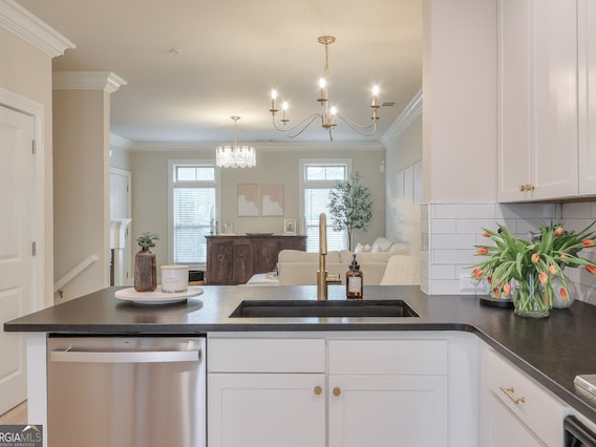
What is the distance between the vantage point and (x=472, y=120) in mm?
2109

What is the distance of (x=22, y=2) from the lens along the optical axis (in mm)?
2982

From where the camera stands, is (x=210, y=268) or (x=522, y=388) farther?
(x=210, y=268)

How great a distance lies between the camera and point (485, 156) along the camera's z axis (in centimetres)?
211

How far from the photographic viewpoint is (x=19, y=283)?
3.18 m

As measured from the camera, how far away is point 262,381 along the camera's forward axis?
1567 mm

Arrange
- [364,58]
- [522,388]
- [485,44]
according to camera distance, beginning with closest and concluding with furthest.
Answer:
[522,388]
[485,44]
[364,58]

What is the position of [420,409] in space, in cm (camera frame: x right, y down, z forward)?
(43, 66, 155)

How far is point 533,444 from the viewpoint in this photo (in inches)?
42.6

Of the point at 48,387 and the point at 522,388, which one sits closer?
the point at 522,388

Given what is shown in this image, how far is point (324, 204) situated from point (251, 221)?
4.66 ft

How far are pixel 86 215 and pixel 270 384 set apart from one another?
3.56m

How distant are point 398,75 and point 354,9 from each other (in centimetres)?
147

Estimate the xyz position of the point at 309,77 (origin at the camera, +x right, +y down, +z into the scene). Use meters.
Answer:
(0.11, -1.48, 4.46)

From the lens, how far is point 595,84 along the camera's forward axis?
4.36 feet

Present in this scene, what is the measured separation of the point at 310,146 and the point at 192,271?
3.21 m

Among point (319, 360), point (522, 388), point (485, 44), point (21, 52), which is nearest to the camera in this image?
point (522, 388)

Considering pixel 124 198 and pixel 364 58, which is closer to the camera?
pixel 364 58

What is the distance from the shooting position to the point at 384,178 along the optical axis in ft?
26.6

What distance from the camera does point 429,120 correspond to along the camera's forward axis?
216cm

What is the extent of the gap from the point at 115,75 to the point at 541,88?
4.06 metres

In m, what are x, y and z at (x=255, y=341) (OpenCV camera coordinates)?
(-0.15, 0.42, 1.58)

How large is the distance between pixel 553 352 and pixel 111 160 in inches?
299
